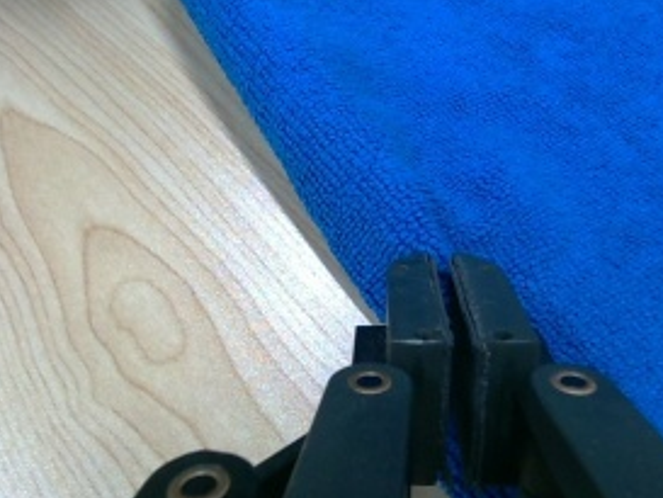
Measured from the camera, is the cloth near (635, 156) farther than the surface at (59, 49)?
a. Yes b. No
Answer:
b
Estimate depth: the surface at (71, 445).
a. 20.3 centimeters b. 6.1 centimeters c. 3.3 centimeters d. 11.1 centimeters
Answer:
d
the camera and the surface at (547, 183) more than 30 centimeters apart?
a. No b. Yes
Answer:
a
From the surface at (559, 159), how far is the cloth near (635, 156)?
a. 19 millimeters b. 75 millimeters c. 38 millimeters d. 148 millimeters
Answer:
a
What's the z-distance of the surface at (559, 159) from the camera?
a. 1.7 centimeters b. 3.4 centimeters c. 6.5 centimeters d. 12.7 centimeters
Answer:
d
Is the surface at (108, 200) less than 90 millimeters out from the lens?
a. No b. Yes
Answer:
a
